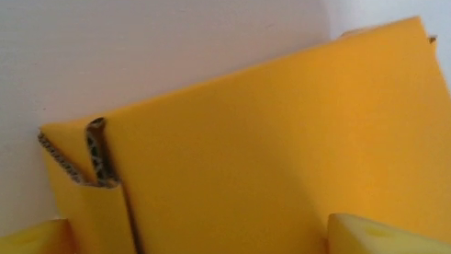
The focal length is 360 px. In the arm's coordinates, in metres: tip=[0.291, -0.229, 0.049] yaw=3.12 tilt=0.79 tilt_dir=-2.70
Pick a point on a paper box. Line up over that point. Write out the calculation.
Paper box: at (263, 187)
Going straight down, the gripper lands at: (194, 237)
Error right in the picture ~ 0.011 m
Error up in the picture ~ 0.015 m
Picture right, in the arm's axes = (cos(yaw), sin(yaw)) = (cos(3.12), sin(3.12)) = (-1.000, 0.022)
Picture up, in the arm's axes = (-sin(yaw), cos(yaw)) = (-0.022, -1.000)
Move = error right * picture right + error up * picture up = 0.011 * (-1.000, 0.022) + 0.015 * (-0.022, -1.000) = (-0.011, -0.015) m
Target = tip + move = (0.291, -0.229) + (-0.011, -0.015) = (0.280, -0.244) m
Distance to move = sqrt((-0.011)**2 + (-0.015)**2) = 0.019 m
Lined up already (within 0.02 m)? 0.019 < 0.02, so yes
